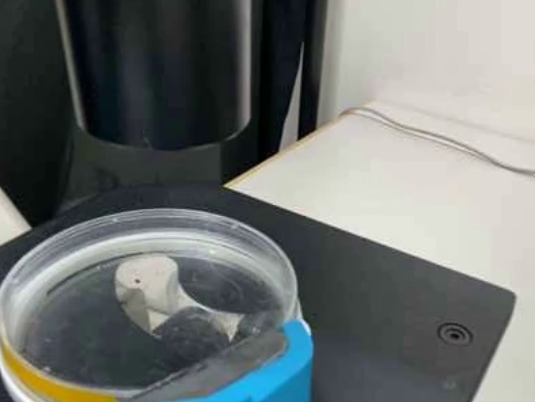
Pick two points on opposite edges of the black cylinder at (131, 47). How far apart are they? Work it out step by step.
Real size ≈ 4.4 cm
Endpoints: (67, 47), (251, 47)
Apparent size = 251 - 67 = 184 px
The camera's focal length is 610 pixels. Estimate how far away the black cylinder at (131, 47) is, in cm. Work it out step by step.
Distance = focal length · real size / apparent size = 610 · 4.4 / 184 = 14.6 cm
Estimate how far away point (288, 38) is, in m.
0.859
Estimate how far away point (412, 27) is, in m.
0.817
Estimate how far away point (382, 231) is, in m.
0.612
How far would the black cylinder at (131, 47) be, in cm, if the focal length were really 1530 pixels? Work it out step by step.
Distance = focal length · real size / apparent size = 1530 · 4.4 / 184 = 36.6 cm
